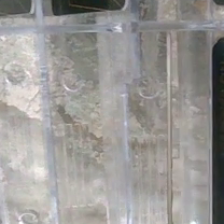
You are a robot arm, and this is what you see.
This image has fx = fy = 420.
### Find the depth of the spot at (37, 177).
18.2 centimeters, roughly.

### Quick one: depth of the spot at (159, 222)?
Roughly 18.7 centimeters.

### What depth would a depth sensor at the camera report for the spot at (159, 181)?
The spot at (159, 181) sits about 18.3 centimeters away.

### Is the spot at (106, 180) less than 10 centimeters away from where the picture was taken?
No

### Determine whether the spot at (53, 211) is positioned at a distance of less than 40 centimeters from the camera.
Yes

